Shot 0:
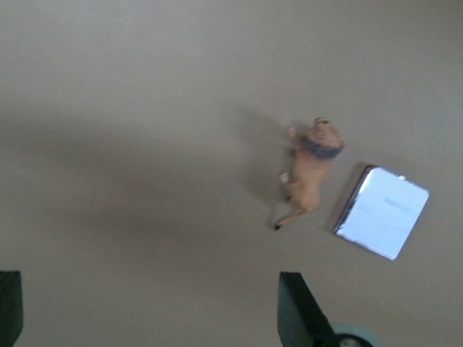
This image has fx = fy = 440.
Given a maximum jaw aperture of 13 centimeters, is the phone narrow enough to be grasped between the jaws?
Yes.
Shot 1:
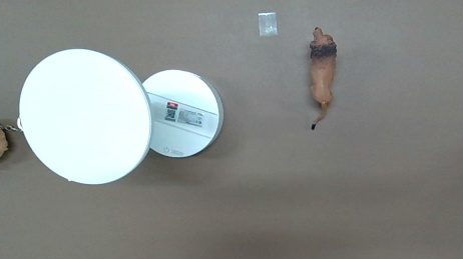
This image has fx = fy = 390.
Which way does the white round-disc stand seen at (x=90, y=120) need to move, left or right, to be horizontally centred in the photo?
Right.
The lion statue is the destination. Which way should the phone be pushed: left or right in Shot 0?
Left.
